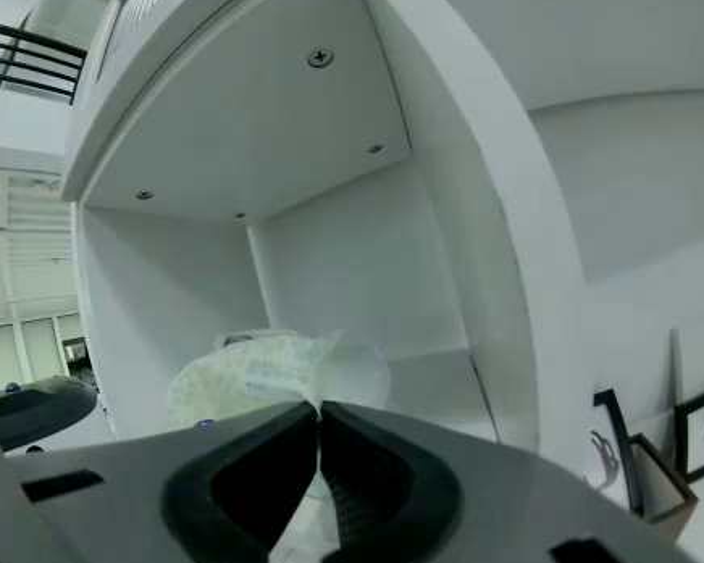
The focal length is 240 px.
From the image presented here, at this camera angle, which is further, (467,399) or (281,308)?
(281,308)

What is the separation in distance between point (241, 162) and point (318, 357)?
0.178 meters

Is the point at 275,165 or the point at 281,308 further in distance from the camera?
the point at 281,308

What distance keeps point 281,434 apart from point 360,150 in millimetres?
245

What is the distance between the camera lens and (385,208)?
285 mm

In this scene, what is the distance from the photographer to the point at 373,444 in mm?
71

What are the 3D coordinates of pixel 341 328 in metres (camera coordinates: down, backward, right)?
(0.062, -0.318, -0.013)

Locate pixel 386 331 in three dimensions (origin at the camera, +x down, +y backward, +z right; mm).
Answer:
(62, -299, 43)

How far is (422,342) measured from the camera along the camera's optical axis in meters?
0.285

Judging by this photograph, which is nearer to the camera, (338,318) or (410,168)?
(410,168)

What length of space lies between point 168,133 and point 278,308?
0.267 meters

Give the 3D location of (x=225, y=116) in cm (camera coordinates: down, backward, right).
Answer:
(-11.1, -13.1, -8.1)

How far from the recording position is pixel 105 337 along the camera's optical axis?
13.9cm

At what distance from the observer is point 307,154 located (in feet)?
0.688

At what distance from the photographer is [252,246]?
346 millimetres

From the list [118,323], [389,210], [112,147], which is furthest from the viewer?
[389,210]

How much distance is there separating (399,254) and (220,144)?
21.4 cm

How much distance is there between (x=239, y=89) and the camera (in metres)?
0.114

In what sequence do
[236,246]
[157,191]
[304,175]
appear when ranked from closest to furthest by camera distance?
[157,191] < [304,175] < [236,246]

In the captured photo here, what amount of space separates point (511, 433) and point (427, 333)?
7.96 inches

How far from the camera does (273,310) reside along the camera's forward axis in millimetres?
350

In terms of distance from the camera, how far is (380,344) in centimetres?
30.3

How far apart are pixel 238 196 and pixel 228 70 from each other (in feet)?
0.522
